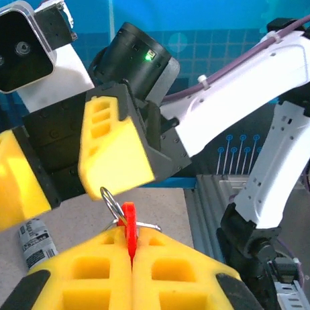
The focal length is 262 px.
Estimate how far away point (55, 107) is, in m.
0.171
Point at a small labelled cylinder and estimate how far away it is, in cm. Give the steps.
Location: (36, 242)
Edge pixels: (22, 248), (50, 235)
Size in pixels = √((50 - 22)² + (248 - 235)²) = 31 px
Actual size ≈ 6.1 cm
Depth = focal length · actual size / size in pixels = 262 · 6.1 / 31 = 51.6 cm
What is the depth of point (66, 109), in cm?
17.1
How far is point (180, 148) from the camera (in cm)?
28.1
